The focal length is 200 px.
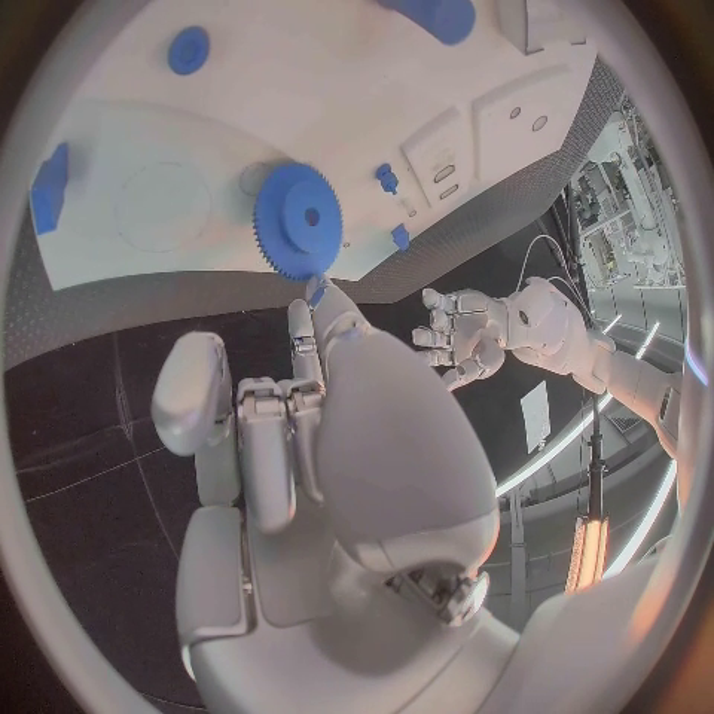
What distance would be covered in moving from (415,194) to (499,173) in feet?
0.43

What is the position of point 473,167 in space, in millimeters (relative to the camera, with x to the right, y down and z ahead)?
(138, -169, 161)

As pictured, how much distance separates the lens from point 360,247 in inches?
10.33

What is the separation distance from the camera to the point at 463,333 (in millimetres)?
256

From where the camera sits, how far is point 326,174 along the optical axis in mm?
129

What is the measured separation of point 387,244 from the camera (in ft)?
0.93

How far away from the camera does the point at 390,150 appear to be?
126 mm

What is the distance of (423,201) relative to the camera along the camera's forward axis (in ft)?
0.68

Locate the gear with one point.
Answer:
(298, 222)

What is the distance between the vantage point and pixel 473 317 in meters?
0.24

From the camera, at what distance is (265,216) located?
0.10m

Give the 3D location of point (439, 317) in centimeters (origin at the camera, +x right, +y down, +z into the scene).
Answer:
(12.1, -4.2, 25.4)

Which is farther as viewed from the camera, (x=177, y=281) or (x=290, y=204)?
(x=177, y=281)

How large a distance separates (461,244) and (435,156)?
356 millimetres

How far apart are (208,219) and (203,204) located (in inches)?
0.54

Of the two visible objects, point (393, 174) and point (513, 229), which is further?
point (513, 229)

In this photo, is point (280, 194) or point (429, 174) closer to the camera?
point (280, 194)

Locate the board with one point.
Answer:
(134, 165)

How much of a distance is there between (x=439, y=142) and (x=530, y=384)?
1.25 m
